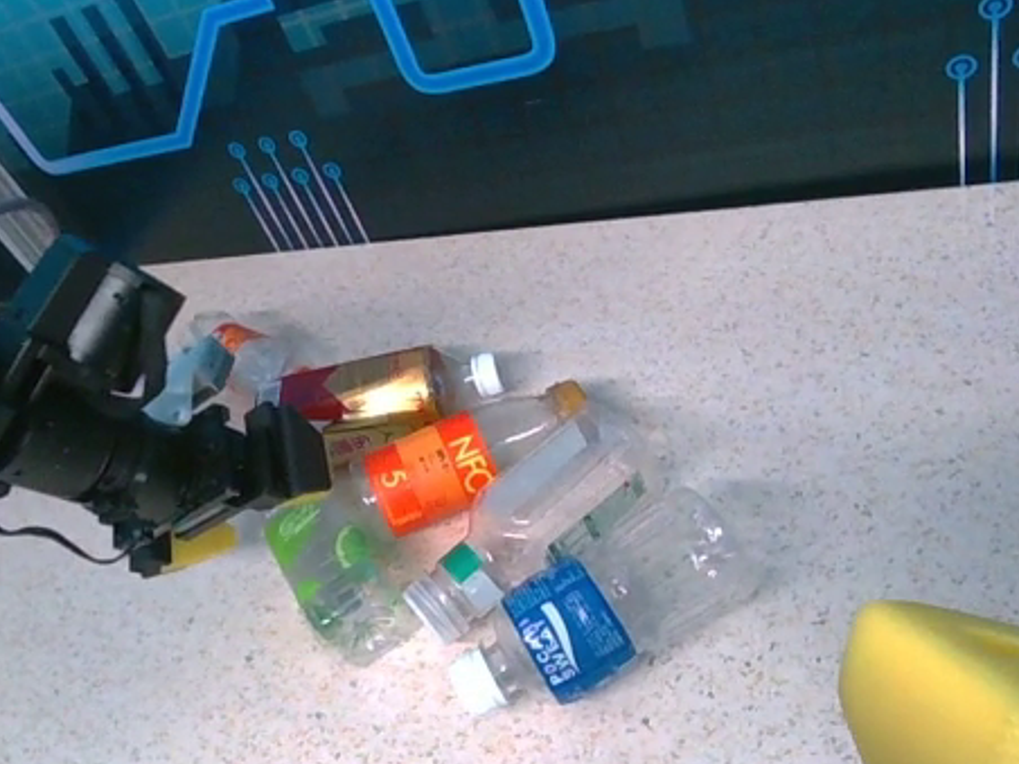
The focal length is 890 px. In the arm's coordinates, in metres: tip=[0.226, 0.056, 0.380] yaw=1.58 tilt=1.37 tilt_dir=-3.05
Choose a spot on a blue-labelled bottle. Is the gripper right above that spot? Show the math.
Blue-labelled bottle: at (654, 580)
Going straight down, the gripper lands: below the picture
Gap right in the picture ~ 0.006 m
Gap up in the picture ~ 0.221 m
Picture right, in the arm's axes = (cos(yaw), sin(yaw)) = (cos(1.58), sin(1.58)) = (-0.009, 1.000)
Picture up, in the arm's axes = (-sin(yaw), cos(yaw)) = (-1.000, -0.009)
Move = gap right * picture right + gap up * picture up = 0.006 * (-0.009, 1.000) + 0.221 * (-1.000, -0.009) = (-0.221, 0.004) m
Target = tip + move = (0.226, 0.056) + (-0.221, 0.004) = (0.005, 0.060) m
Length of the move = sqrt((-0.221)**2 + 0.004**2) = 0.221 m
Lined up (within 0.02 m)? 0.221 >= 0.02, so no
